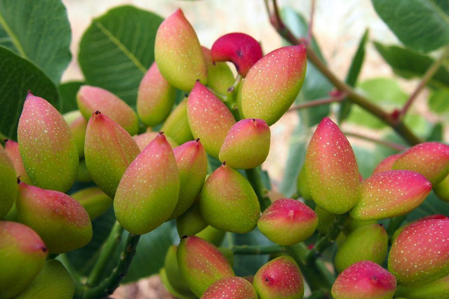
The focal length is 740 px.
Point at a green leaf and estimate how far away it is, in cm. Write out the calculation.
Position in the image: (119, 49)
Endpoints: (104, 88), (136, 8)
Size in the image = √((136 − 104)² + (88 − 8)²) = 86 px
True size ≈ 2.6 cm
Depth = focal length × true size ÷ size in the image = 740 × 2.6 ÷ 86 = 22.4 cm
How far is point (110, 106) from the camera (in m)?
0.172
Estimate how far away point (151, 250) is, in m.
0.217
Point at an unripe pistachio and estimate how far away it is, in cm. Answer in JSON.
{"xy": [433, 250], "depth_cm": 14.4}
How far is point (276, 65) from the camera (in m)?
0.155
